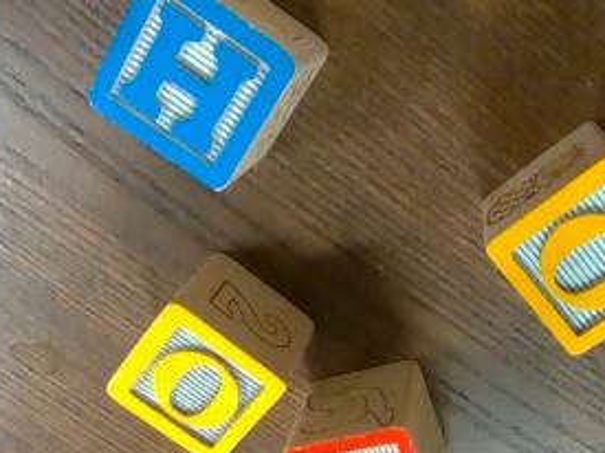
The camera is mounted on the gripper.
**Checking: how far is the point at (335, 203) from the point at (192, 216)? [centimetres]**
Around 3.5 cm.

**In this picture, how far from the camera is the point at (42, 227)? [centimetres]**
Around 18.6 cm.

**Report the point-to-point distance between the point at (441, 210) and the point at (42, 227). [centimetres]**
Around 9.8 cm.

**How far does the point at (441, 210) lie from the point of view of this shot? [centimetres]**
Around 16.1 cm.

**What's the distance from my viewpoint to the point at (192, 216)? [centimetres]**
Around 17.6 cm.

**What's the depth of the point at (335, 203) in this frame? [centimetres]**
Around 16.7 cm.

